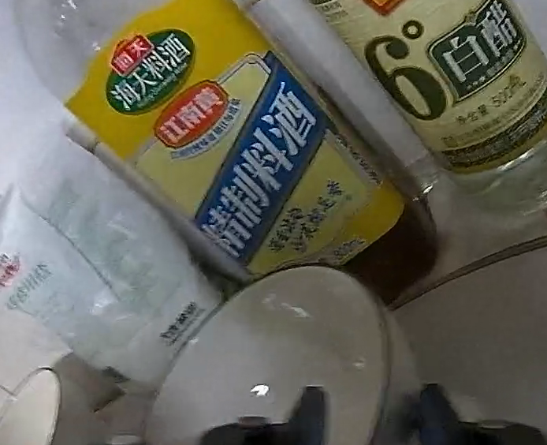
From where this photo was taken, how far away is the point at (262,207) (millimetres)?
Maybe 231 mm.

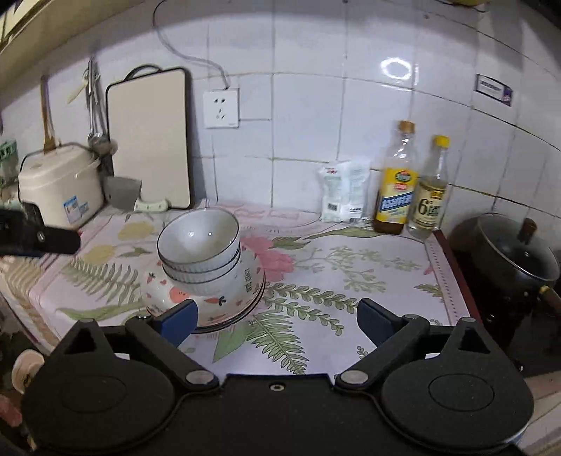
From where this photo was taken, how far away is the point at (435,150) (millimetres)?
Maybe 471 mm.

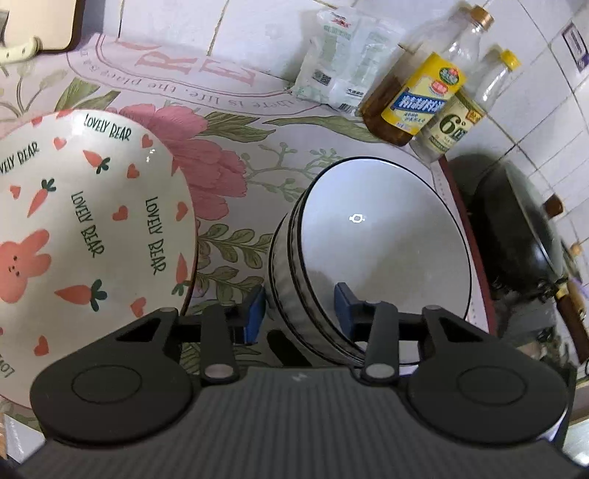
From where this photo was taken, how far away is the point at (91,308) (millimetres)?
Maybe 122 mm.

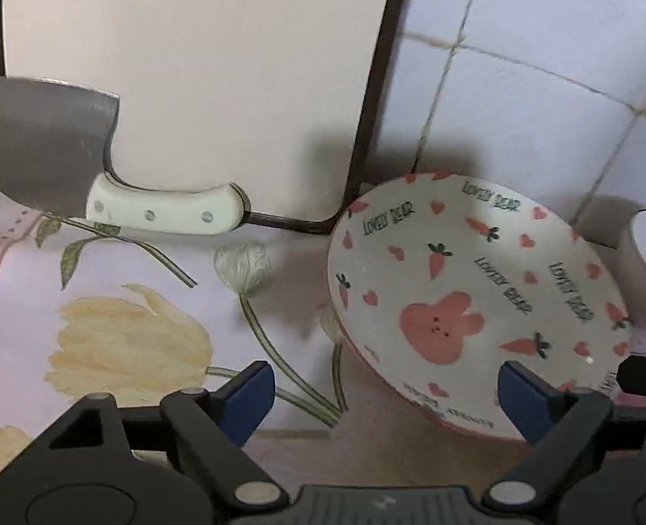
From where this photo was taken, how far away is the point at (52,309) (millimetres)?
Maybe 224 mm.

